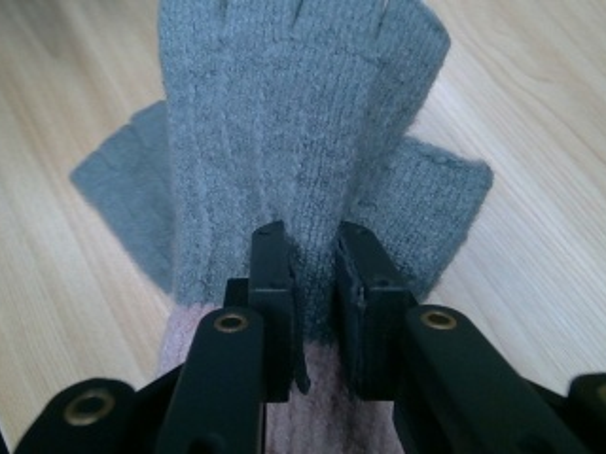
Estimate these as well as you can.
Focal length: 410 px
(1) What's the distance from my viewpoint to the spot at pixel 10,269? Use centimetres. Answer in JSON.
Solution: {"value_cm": 22.5}
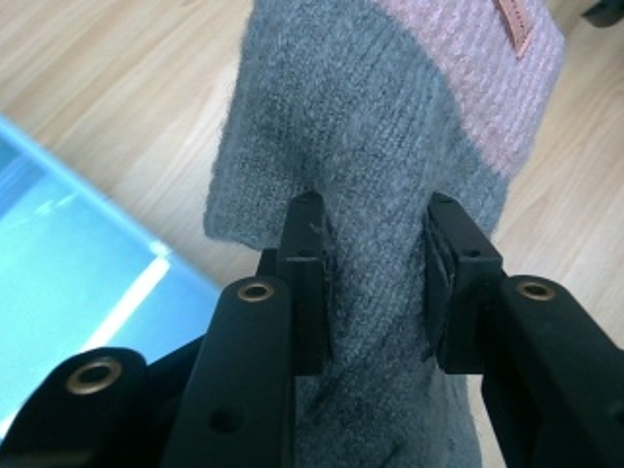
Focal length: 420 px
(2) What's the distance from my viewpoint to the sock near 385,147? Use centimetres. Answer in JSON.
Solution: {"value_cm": 9.0}
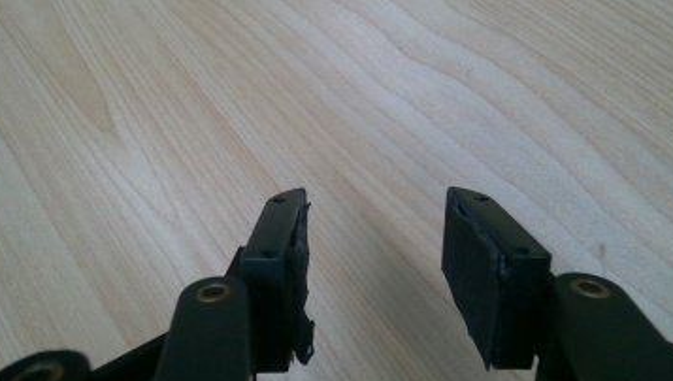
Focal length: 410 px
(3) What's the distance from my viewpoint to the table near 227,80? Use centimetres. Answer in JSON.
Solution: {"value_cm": 16.4}
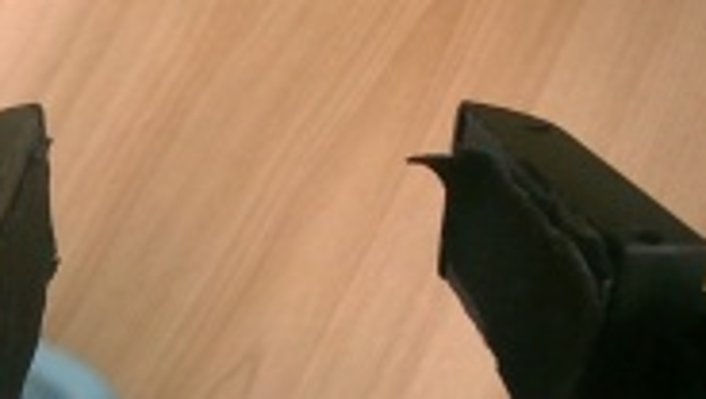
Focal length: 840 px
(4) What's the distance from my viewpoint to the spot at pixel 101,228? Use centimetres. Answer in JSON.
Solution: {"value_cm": 23.0}
